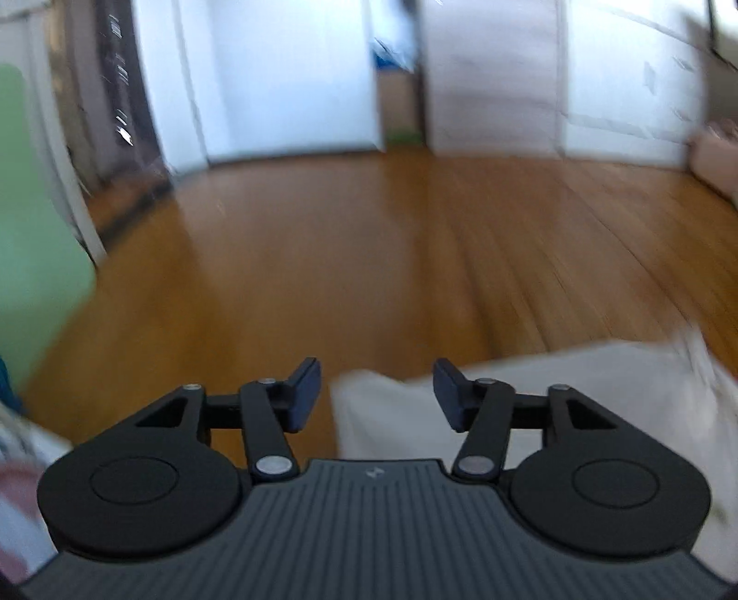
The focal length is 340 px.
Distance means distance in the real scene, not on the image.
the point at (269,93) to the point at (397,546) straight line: 133cm
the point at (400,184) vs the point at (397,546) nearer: the point at (397,546)
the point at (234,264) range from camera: 62cm
